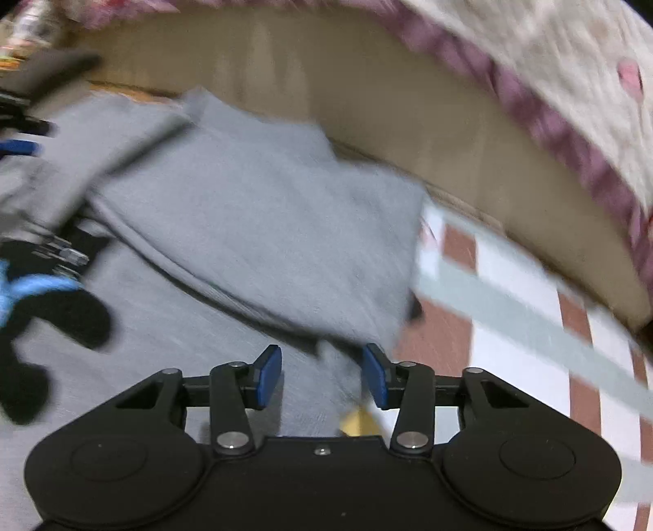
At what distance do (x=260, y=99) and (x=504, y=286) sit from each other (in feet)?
1.364

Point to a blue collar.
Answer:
(42, 282)

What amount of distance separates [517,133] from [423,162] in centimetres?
13.2

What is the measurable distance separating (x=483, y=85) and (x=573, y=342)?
30.9 centimetres

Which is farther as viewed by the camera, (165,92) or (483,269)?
(165,92)

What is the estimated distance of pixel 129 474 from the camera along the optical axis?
0.039m

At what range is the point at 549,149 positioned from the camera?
249mm

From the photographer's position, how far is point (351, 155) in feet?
1.290

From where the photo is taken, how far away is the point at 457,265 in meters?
0.299

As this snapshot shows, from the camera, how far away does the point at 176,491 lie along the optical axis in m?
0.039

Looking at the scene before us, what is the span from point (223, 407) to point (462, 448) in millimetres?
57

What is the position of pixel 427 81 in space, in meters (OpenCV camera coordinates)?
(0.121, -0.234, 0.294)

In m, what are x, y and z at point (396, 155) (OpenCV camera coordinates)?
(0.095, -0.165, 0.375)

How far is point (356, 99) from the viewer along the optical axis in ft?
1.141

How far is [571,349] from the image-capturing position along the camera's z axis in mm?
261

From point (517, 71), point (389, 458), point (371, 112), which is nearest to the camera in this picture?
point (389, 458)

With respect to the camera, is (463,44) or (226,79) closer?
(463,44)

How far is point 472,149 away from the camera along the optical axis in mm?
323
